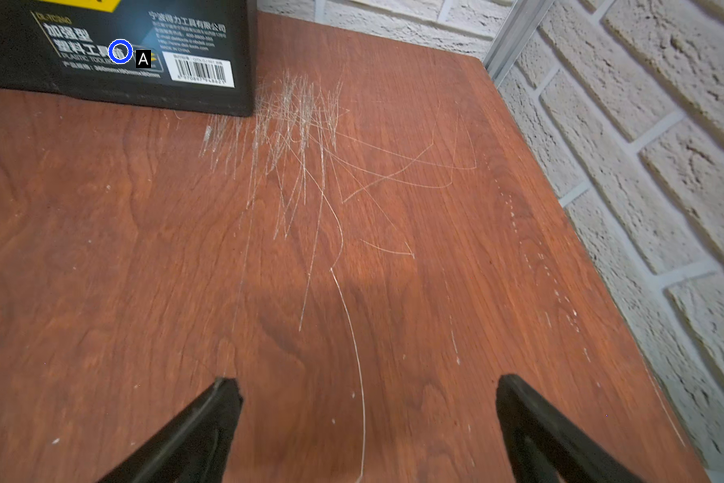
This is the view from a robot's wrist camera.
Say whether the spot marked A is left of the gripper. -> yes
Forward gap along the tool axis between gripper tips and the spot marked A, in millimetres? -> 153
